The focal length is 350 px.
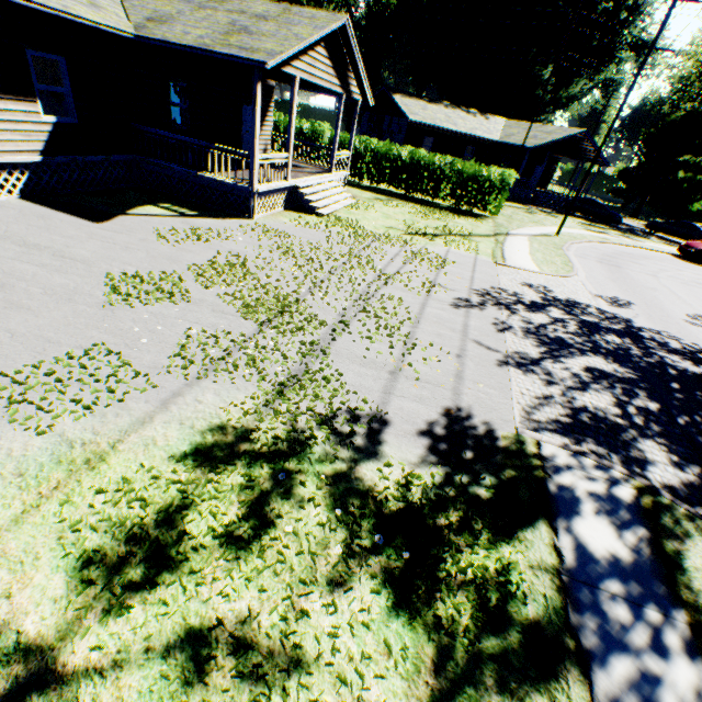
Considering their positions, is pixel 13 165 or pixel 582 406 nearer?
pixel 582 406

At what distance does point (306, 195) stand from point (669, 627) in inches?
669

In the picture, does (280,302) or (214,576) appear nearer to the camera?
(214,576)

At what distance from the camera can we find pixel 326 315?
304 inches

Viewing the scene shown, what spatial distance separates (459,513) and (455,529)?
206mm

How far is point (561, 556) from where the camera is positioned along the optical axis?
391 centimetres

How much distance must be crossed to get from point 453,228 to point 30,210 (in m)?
16.4

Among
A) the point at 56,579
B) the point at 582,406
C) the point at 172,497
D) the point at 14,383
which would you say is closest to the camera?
the point at 56,579

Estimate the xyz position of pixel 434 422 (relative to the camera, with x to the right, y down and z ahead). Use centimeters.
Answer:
(131, 112, 550)

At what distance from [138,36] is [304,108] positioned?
83137mm

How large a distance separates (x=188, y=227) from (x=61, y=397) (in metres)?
7.71

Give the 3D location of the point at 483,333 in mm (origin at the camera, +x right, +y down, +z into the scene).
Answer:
(3177, -409, 8438)

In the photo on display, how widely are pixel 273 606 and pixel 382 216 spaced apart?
16703 mm

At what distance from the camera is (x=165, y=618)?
2.90m

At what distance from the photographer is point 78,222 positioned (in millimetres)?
9430

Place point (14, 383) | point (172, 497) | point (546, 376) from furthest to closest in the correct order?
point (546, 376)
point (14, 383)
point (172, 497)

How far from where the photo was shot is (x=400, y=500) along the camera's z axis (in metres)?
4.18

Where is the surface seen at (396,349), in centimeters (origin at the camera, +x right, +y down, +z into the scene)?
(92, -3, 710)

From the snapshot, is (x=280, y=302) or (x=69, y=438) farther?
(x=280, y=302)

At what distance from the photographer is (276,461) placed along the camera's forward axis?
14.1 feet

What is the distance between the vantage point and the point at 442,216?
1973cm

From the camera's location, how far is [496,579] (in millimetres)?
3666

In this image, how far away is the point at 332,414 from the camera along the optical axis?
523 cm
